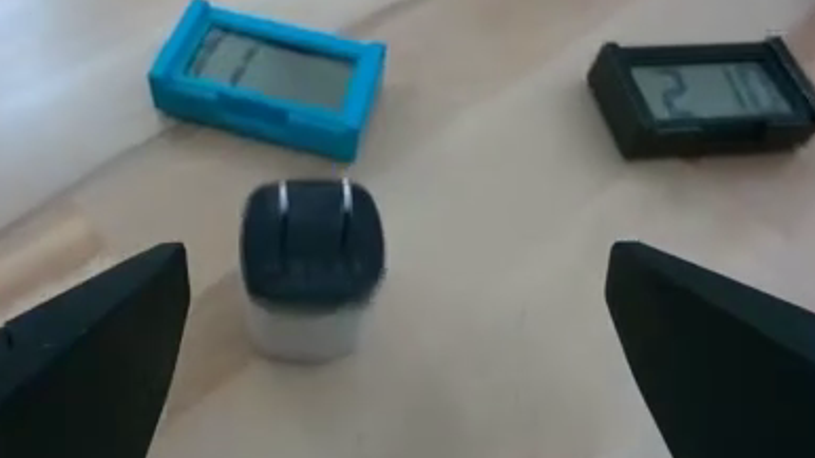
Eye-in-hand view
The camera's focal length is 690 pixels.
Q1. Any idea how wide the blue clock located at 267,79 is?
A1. The estimated width of the blue clock located at 267,79 is 3.4 cm.

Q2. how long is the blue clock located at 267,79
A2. End to end, the blue clock located at 267,79 spans about 6.1 cm.

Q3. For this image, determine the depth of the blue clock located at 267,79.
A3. The z-distance from the camera to the blue clock located at 267,79 is 19.6 cm.

